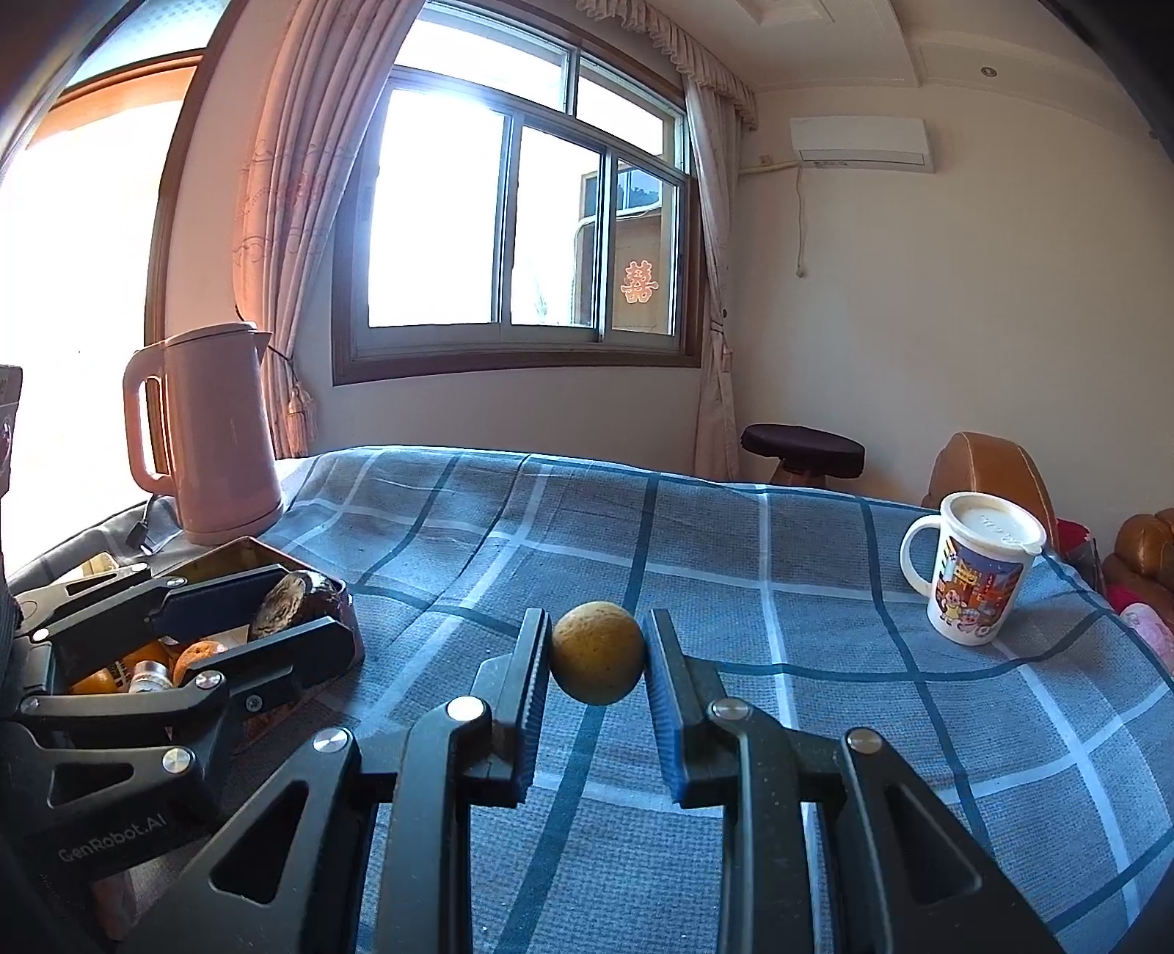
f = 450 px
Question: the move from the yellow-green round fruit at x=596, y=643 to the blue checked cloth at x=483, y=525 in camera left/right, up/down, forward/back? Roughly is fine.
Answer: Left: 4 in, up: 1 in, forward: 12 in

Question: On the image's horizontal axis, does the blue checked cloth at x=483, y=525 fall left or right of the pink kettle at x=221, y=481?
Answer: Right

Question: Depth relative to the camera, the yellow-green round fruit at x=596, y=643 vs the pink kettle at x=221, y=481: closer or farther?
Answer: Closer

